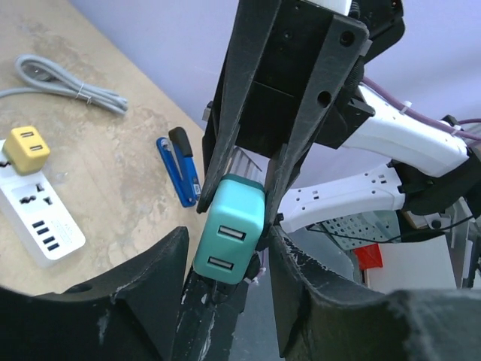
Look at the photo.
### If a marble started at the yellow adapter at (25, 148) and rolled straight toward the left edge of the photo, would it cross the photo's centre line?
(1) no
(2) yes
1

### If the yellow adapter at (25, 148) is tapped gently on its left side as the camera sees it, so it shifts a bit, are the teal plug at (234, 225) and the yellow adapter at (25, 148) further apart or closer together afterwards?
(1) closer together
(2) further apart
1

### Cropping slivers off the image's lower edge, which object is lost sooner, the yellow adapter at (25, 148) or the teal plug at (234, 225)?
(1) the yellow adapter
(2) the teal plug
2

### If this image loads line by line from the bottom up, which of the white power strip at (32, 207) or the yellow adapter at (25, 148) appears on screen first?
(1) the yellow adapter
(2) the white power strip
2

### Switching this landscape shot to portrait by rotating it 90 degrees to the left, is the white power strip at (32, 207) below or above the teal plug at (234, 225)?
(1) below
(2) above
1

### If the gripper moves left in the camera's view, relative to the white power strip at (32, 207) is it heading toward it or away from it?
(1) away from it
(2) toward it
2

